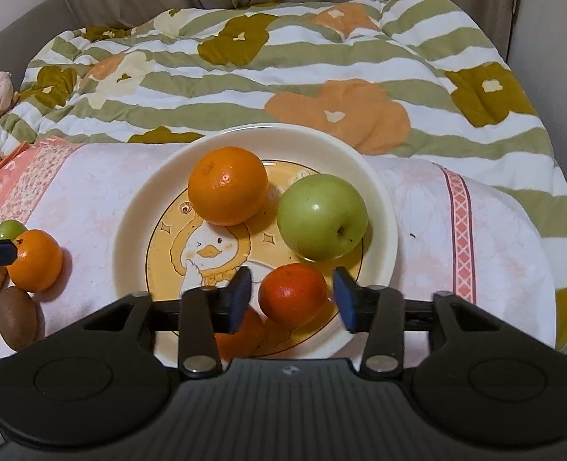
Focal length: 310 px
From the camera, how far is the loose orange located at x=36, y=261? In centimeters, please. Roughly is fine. 20 cm
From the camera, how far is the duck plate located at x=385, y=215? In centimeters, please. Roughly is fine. 19 cm
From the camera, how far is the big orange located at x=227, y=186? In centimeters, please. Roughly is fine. 20 cm
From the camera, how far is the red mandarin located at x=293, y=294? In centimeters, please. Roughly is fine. 16 cm
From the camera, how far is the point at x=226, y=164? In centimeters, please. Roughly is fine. 20 cm
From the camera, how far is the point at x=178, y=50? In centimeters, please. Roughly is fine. 82 cm
